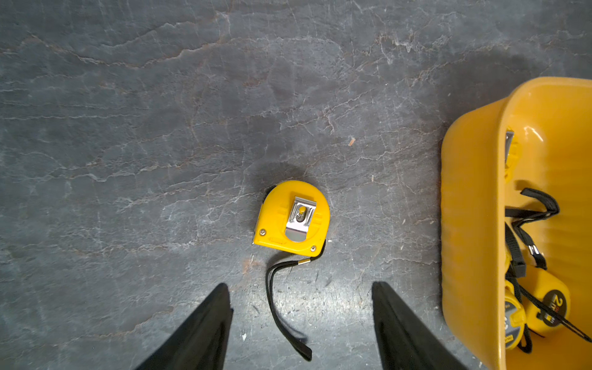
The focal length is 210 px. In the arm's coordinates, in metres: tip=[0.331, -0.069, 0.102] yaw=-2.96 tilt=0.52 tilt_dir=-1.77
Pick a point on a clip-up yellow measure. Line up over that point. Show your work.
Clip-up yellow measure: at (293, 222)
Going straight down, the gripper lands at: (279, 250)
Offset right in the picture: about 0.010 m
Offset up in the picture: about 0.020 m
Picture right, in the arm's axes = (cos(yaw), sin(yaw)) = (cos(-2.96), sin(-2.96)) = (-0.984, -0.181)
Picture up, in the arm's axes = (-sin(yaw), cos(yaw)) = (0.181, -0.984)
Move = offset right * picture right + offset up * picture up = 0.010 * (-0.984, -0.181) + 0.020 * (0.181, -0.984) = (-0.006, -0.021) m
Target = tip + move = (0.331, -0.069) + (-0.006, -0.021) = (0.325, -0.090) m
Distance to move = sqrt((-0.006)^2 + (-0.021)^2) = 0.022 m
Lined up before the move (within 0.02 m)? 0.022 >= 0.02, so no
